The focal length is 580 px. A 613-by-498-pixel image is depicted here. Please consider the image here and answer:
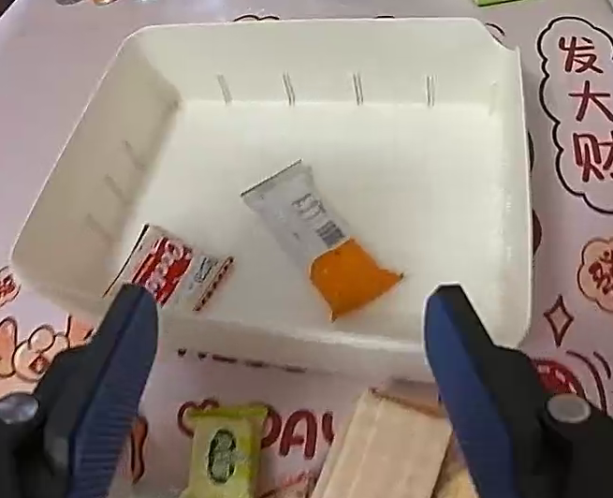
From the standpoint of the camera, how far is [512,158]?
13.96 inches

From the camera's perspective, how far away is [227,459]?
1.054ft

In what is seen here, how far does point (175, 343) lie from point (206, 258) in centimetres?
6.5

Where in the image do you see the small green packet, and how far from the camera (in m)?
(226, 458), 0.323 m

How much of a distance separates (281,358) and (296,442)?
0.179 feet

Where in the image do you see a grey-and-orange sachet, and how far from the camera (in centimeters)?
(322, 242), 38.8 centimeters

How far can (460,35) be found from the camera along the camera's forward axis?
0.387m

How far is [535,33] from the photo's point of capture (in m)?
0.477

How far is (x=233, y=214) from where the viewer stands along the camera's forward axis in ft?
1.433

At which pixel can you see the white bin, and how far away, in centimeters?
[486,102], 43.2 centimeters

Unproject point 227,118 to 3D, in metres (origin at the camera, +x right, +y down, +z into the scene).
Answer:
(-0.069, -0.114, 0.489)

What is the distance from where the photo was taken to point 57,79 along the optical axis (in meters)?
0.579

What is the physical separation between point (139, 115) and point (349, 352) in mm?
288

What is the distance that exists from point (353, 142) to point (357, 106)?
0.038 m

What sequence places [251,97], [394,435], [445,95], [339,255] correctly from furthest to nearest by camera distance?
[251,97]
[445,95]
[339,255]
[394,435]

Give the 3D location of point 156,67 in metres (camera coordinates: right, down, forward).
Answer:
(-0.132, -0.157, 0.472)

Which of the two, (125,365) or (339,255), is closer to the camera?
(125,365)

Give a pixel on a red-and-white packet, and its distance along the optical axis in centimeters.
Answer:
(182,268), 40.1 centimeters

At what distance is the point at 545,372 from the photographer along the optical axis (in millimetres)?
333

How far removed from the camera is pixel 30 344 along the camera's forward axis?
0.409 m

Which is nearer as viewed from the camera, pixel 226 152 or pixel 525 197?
pixel 525 197
